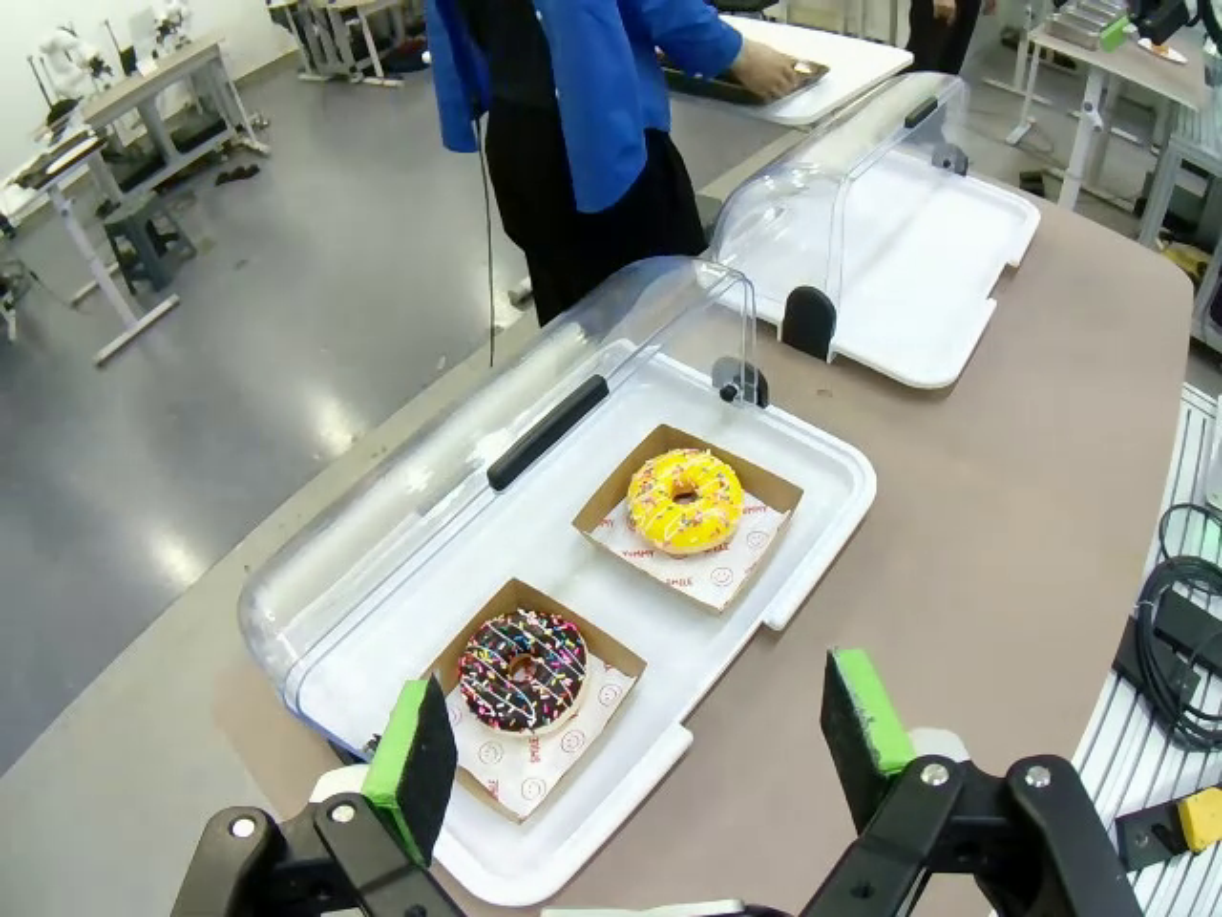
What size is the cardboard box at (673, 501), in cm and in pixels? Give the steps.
Actual span ~ 14.4 cm
Edge pixels: (615, 468), (767, 556)
Apparent span = sqrt((767 - 615)**2 + (556 - 468)**2) = 176 px
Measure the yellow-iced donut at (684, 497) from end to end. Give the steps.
Actual span ~ 9.0 cm
Edge pixels: (629, 502), (741, 502)
Apparent span = 741 - 629 = 112 px
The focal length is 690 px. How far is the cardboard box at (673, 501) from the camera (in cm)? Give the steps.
Distance = focal length * actual span / apparent span = 690 * 14.4 / 176 = 56.5 cm
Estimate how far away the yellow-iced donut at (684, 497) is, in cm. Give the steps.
Distance = focal length * actual span / apparent span = 690 * 9.0 / 112 = 55.4 cm
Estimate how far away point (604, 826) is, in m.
0.408
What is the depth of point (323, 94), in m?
3.637
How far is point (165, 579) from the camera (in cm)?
150.8
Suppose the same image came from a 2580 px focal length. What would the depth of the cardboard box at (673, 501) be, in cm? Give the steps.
Distance = focal length * actual span / apparent span = 2580 * 14.4 / 176 = 211.1 cm
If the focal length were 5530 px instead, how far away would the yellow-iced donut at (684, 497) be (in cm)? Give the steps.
Distance = focal length * actual span / apparent span = 5530 * 9.0 / 112 = 444.4 cm
